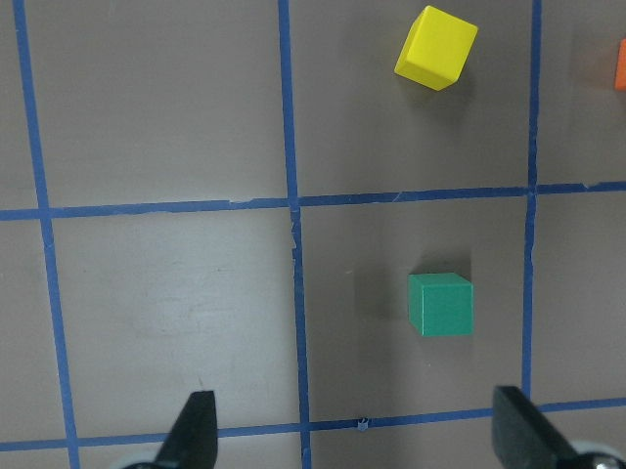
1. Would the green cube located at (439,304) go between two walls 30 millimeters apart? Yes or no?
no
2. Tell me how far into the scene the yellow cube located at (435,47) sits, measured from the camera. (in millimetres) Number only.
386
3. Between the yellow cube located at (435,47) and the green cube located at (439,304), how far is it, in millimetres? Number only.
226
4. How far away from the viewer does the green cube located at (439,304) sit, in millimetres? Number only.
416
